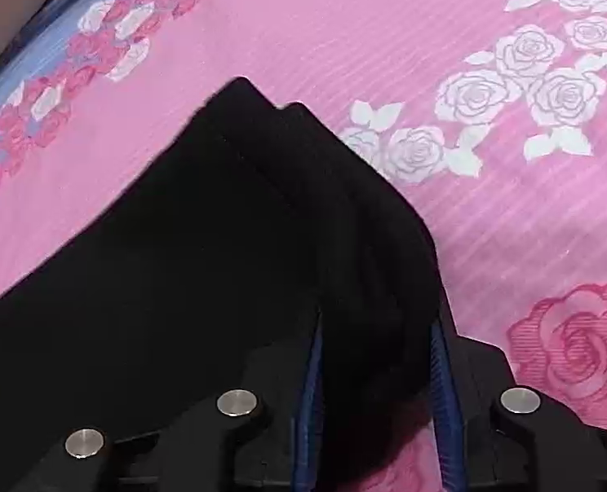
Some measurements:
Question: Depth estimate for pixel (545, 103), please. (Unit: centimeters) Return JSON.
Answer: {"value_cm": 14.1}

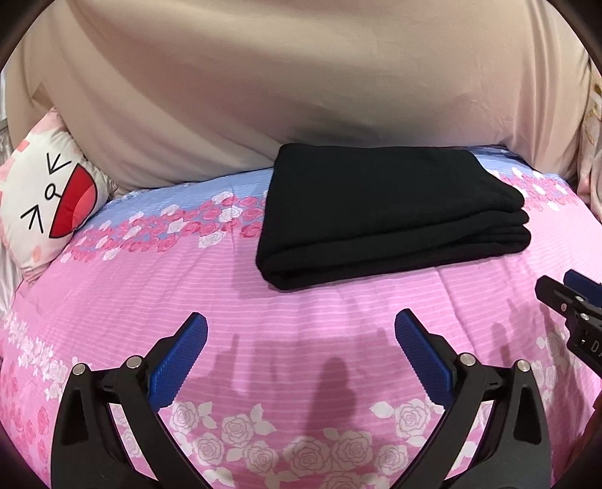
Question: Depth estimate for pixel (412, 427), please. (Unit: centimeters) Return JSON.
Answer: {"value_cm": 9.0}

